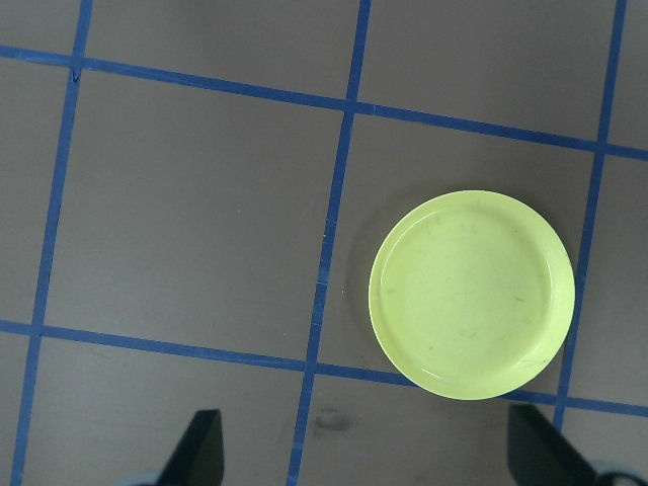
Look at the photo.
Q1. Tell me if the yellow plate @ (472, 294) is wider than 33 centimeters. Return JSON.
A1. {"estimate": false}

